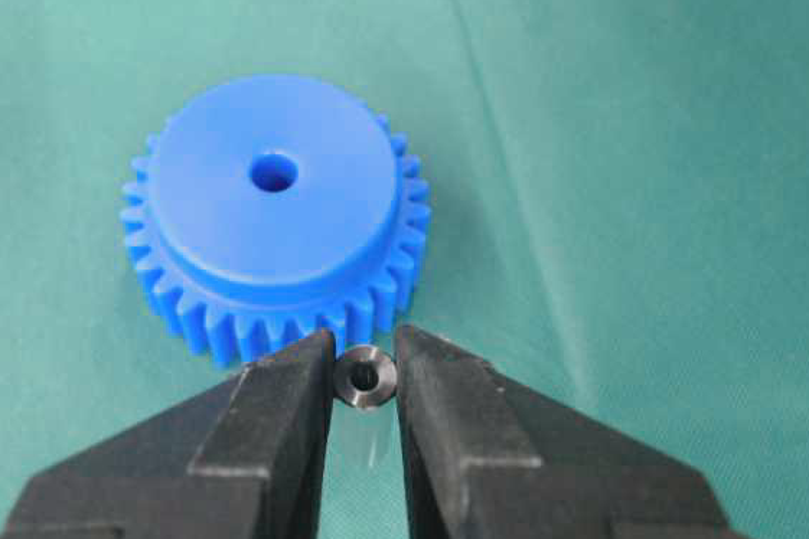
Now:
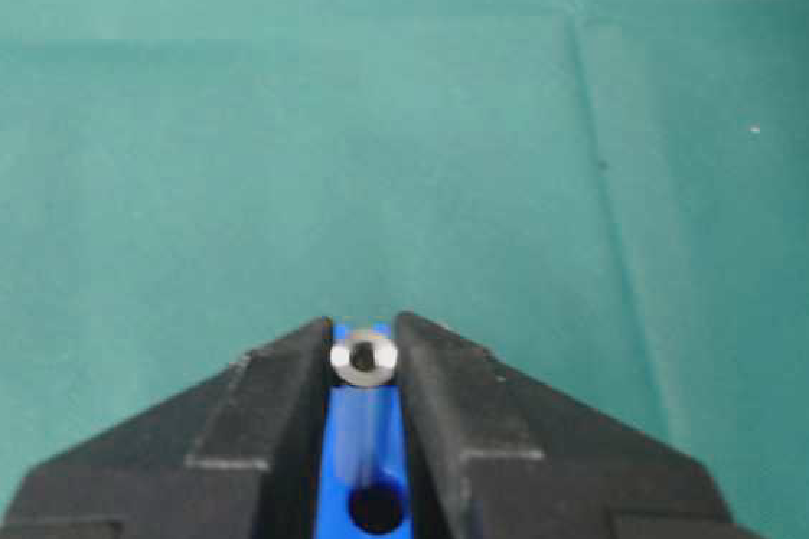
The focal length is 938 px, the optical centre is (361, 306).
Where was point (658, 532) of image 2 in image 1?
on the gripper
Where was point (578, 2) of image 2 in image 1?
out of view
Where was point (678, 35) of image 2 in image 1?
out of view
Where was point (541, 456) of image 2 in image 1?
on the gripper
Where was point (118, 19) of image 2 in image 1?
out of view
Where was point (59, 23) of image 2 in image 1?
out of view
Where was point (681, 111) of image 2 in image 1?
out of view
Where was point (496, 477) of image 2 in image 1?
on the gripper
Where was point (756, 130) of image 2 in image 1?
out of view
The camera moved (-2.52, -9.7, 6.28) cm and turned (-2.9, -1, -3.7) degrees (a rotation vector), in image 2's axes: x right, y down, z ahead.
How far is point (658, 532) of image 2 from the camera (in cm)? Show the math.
In image 1: it moves with the camera, so can't triangulate
Depth ≈ 7.7 cm
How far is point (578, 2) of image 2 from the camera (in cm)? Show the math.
In image 1: out of view, so can't triangulate
Depth ≈ 27.4 cm
